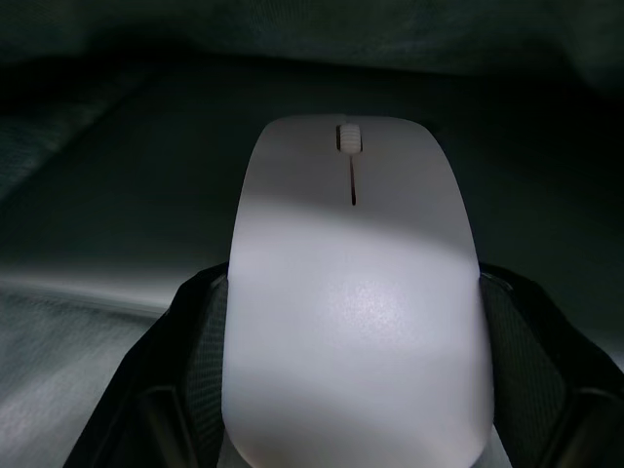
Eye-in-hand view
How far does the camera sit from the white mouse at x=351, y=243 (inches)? The depth is 3.1 in.
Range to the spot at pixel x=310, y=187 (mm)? I'd say 87 mm.
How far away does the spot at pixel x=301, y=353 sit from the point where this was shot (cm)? Estimated at 6.9 cm.
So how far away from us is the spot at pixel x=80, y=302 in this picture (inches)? Close to 4.3 in.
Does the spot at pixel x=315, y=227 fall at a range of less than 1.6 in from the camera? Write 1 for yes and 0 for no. 0
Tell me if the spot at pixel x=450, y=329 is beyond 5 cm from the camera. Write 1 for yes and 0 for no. 1
